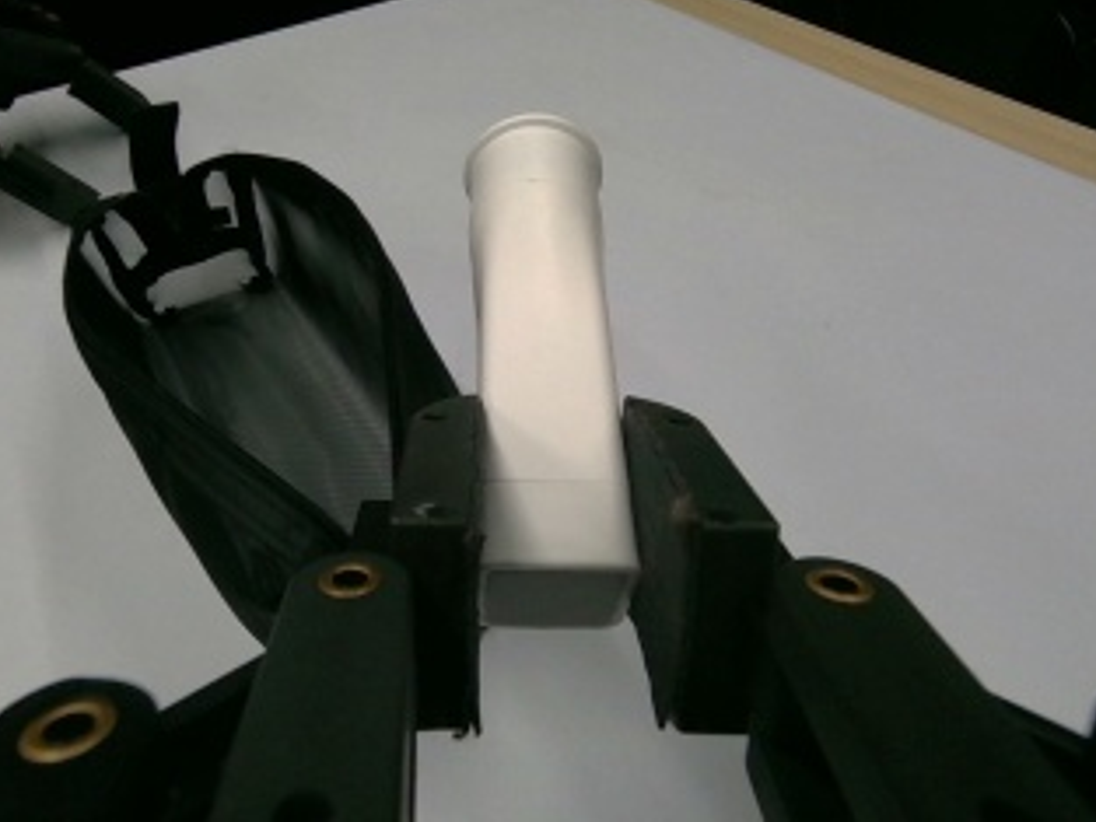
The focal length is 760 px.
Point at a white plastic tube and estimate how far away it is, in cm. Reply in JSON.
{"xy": [562, 543], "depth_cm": 9.1}
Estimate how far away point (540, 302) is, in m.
0.125
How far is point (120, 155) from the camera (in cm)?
42.7
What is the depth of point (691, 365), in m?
0.285
